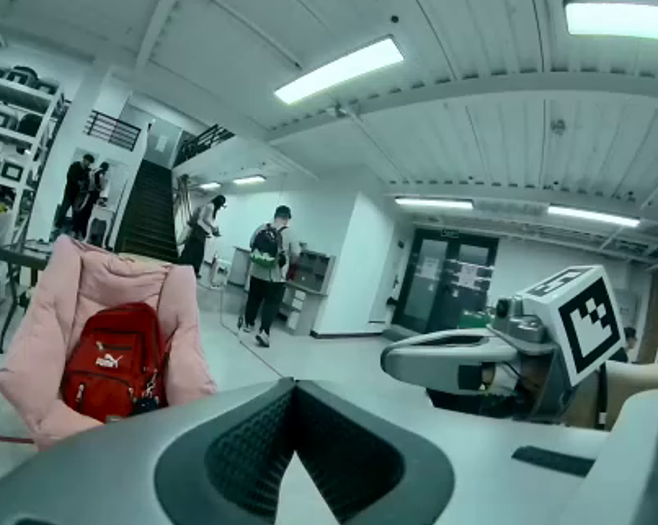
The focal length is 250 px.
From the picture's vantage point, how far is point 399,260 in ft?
17.720

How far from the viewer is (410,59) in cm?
172.8

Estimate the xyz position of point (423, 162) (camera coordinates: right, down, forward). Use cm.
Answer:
(138.1, -143.0, 337.5)

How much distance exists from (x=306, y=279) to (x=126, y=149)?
14.980ft

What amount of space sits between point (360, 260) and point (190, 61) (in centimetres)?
376.5

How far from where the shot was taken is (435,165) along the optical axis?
3.359 metres

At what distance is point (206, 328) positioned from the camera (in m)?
2.786

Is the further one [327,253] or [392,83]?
[327,253]

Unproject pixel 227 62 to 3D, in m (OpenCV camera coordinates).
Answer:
(-1.025, -2.206, 2.110)

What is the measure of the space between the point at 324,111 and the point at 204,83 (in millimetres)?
1588

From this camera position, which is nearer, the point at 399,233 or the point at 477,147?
the point at 477,147

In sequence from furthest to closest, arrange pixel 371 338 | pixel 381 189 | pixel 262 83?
pixel 371 338 > pixel 381 189 > pixel 262 83

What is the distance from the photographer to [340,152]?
3703 mm

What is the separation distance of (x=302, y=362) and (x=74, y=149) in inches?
140.60

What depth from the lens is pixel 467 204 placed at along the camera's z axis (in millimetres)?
3271

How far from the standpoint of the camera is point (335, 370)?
2.789 metres

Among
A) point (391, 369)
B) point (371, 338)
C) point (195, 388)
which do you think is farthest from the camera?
point (371, 338)

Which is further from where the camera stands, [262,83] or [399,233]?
[399,233]

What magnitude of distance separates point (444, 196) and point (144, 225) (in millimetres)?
5540

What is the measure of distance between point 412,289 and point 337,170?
3.039 meters

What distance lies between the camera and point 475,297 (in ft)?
15.497

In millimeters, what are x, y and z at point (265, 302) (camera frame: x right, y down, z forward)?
(-773, 494, 2921)

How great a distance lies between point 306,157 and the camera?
4123 mm
